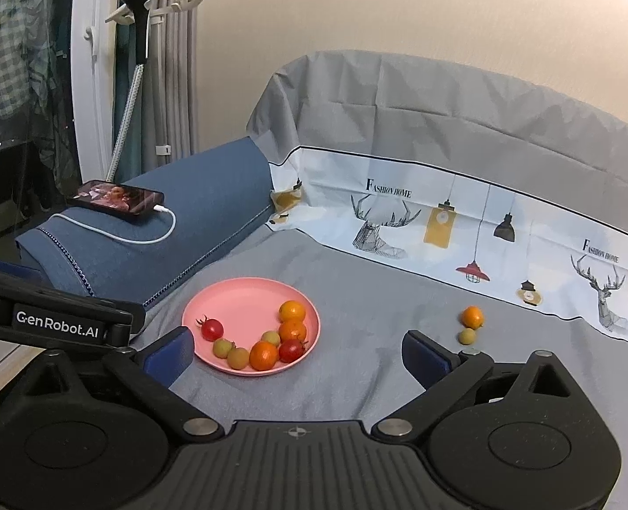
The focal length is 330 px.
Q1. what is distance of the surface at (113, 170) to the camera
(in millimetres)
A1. It's roughly 767 mm from the lens.

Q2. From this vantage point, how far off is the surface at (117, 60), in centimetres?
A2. Around 76.4 cm.

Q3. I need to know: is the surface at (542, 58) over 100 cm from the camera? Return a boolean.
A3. false

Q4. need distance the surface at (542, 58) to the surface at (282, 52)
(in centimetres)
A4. Straight line: 76.4 cm.

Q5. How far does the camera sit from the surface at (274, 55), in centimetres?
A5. I'd say 90.2 cm.

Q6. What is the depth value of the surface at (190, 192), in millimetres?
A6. I'd estimate 534 mm.

